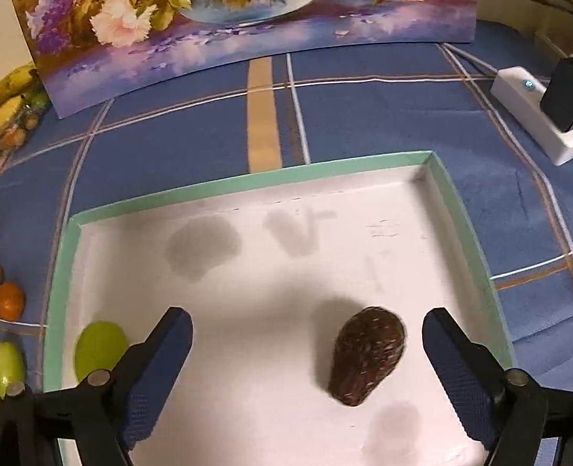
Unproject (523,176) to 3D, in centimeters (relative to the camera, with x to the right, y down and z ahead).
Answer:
(20.0, -4.7, 21.7)

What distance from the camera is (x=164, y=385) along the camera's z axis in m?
0.084

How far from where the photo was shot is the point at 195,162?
10.45 inches

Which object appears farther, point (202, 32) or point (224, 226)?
point (202, 32)

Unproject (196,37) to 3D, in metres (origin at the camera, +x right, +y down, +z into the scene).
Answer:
(-0.109, -0.226, 0.318)

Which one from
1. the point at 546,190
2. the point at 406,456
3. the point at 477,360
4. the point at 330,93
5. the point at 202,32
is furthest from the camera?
the point at 202,32

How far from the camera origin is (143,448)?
0.163 m

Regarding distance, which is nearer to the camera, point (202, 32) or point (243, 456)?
point (243, 456)

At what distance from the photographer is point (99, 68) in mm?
325

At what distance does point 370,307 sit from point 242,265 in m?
0.093

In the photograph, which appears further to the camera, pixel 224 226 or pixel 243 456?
pixel 224 226

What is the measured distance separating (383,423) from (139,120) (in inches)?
14.12

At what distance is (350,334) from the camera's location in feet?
0.532

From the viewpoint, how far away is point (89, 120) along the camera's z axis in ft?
1.125

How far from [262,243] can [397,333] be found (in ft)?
0.366

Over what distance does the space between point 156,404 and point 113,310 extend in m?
0.165

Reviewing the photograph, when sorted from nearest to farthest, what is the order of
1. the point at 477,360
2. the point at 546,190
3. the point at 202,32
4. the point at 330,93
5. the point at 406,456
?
1. the point at 477,360
2. the point at 406,456
3. the point at 546,190
4. the point at 330,93
5. the point at 202,32

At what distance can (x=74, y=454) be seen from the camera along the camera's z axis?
6.11 inches

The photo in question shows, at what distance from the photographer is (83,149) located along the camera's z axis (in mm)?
311

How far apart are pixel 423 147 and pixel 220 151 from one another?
172 mm

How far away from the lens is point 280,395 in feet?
0.572

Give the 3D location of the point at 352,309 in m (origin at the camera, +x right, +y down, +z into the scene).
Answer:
(0.041, 0.048, 0.194)

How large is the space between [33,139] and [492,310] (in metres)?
0.569
